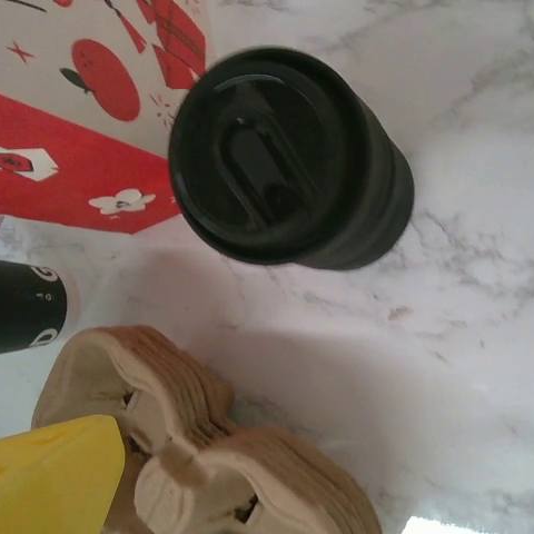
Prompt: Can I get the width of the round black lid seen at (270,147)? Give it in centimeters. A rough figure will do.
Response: 8 centimeters

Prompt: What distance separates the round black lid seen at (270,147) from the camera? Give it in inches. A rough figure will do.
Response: 7 inches

